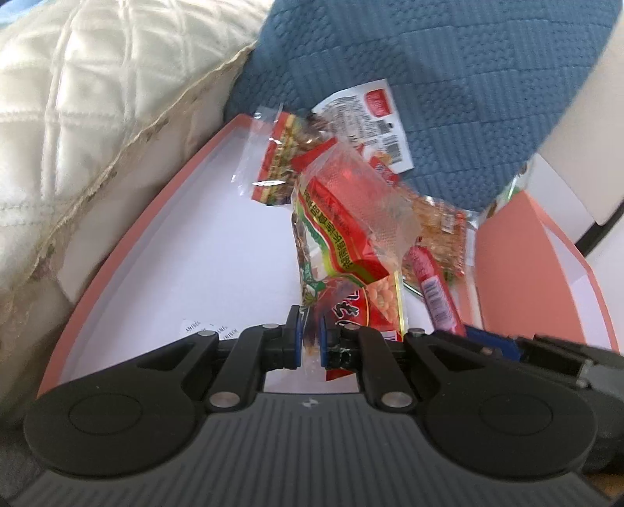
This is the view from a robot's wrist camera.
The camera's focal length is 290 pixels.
Estimate the distance from the camera to the spot at pixel 130,380.
Options: 62 mm | 28 mm | 42 mm
Answer: 62 mm
Quick one: depth of the spot at pixel 289,109?
Options: 179 mm | 294 mm
Answer: 294 mm
For the spot at pixel 479,364 and the spot at pixel 143,80, which is farther from the camera?
Options: the spot at pixel 479,364 | the spot at pixel 143,80
Answer: the spot at pixel 143,80
From where this photo was taken, how far away is the spot at pixel 338,295?
Options: 212 mm | 373 mm | 68 mm | 120 mm
Answer: 120 mm
The spot at pixel 202,76 — depth?
Options: 111 mm | 175 mm
Answer: 175 mm
What's the depth to the spot at pixel 292,107?
Options: 105 mm | 488 mm | 292 mm | 175 mm
Answer: 292 mm
